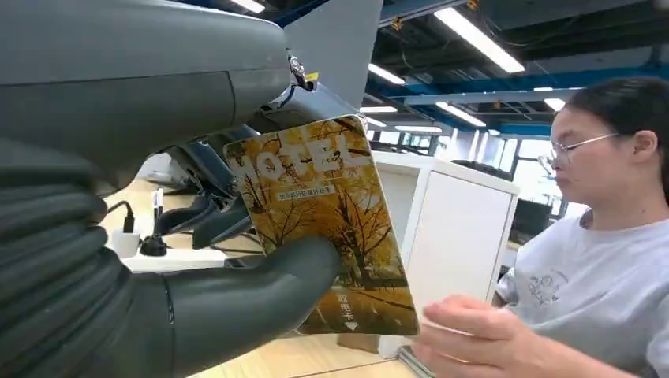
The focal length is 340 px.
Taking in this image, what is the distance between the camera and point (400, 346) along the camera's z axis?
41.3cm
